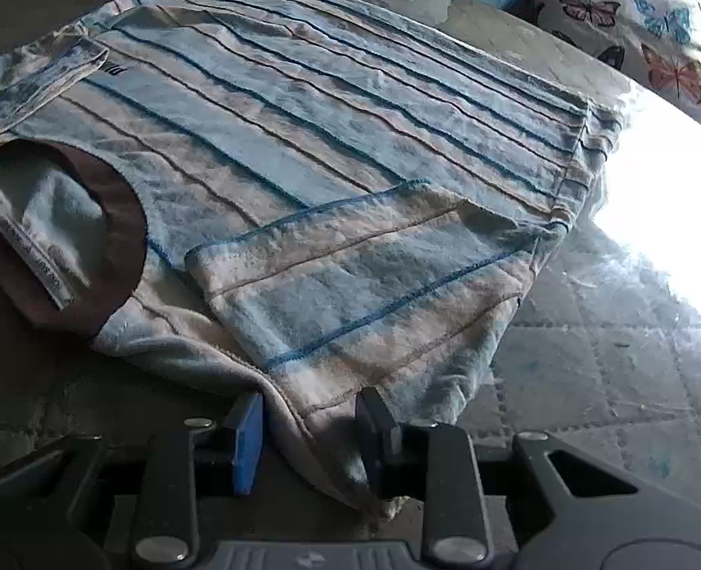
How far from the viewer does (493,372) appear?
0.659 feet

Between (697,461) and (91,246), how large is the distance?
0.296 meters

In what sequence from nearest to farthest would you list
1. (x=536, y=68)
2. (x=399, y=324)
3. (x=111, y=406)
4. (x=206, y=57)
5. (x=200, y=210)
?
(x=111, y=406) < (x=399, y=324) < (x=200, y=210) < (x=206, y=57) < (x=536, y=68)

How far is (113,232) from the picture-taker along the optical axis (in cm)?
20.6

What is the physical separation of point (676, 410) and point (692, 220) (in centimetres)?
18.9

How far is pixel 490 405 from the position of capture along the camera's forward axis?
19.1cm

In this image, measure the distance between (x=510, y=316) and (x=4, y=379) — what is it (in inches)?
8.16

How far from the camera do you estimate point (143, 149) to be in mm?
247

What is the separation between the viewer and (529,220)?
0.885 feet

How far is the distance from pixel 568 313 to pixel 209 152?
0.664ft

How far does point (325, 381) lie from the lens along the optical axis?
178 mm

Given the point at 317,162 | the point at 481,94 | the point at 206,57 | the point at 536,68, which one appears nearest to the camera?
the point at 317,162

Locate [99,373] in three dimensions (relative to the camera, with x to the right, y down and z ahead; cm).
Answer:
(-9.2, 3.3, 16.8)

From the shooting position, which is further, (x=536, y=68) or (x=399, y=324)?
(x=536, y=68)

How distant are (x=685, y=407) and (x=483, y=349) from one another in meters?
0.121

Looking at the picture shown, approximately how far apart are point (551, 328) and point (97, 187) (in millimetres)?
227

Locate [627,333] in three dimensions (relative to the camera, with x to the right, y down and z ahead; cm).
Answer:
(14.2, 2.5, 23.0)

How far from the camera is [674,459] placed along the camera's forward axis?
0.611ft

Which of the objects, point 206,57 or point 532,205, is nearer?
point 532,205

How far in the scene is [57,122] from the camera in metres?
0.252

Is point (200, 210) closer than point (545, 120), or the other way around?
point (200, 210)

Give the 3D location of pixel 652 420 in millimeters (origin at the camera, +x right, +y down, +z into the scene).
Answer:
(141, 62, 198)

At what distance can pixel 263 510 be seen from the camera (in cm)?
15.0
